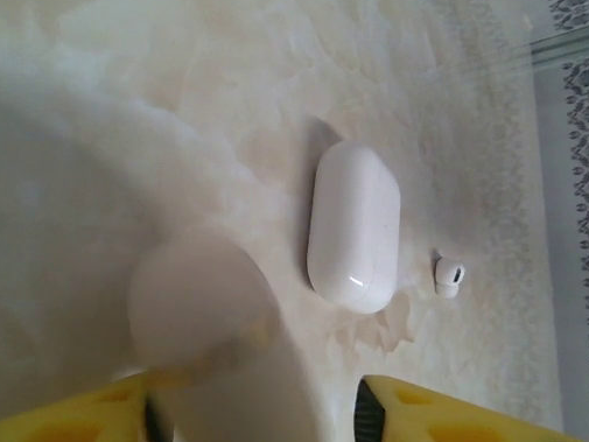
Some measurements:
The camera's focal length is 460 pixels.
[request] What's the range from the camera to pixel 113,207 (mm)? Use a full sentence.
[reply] The camera sees pixel 113,207 at a depth of 100 mm.
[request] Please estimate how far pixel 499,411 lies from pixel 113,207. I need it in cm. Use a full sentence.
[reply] In the real scene, pixel 499,411 and pixel 113,207 are separated by 37.2 cm, point to point.
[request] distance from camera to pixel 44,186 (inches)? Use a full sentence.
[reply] Pixel 44,186 is at a depth of 3.4 in.
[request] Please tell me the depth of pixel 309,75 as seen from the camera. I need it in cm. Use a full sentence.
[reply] In this image, the depth of pixel 309,75 is roughly 17.6 cm.
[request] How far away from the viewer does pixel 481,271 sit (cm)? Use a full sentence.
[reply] The camera sees pixel 481,271 at a depth of 36.3 cm.
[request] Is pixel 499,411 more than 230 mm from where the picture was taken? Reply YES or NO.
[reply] YES
